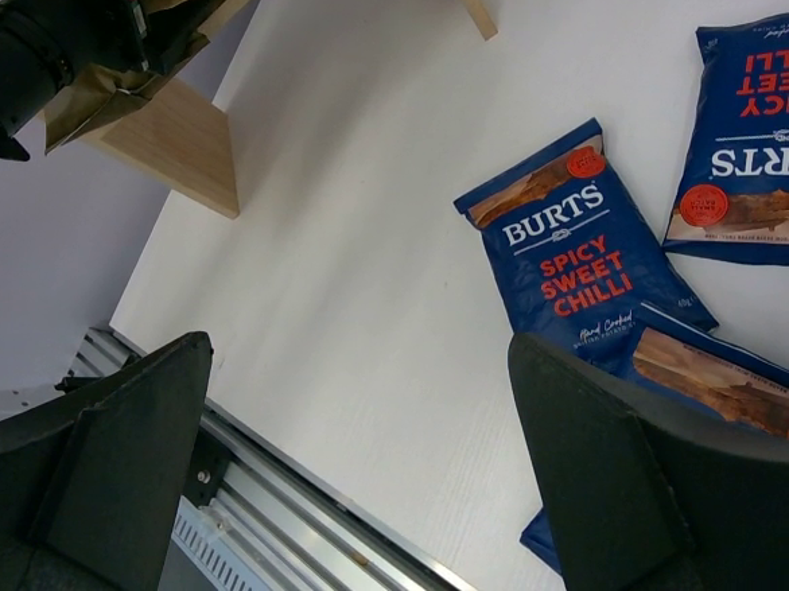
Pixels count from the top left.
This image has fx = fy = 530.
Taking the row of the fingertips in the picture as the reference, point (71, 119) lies above it.
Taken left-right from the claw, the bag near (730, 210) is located 25 centimeters right.
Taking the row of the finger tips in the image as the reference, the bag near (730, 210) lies above it.
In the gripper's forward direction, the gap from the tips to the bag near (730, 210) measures 18 centimeters.
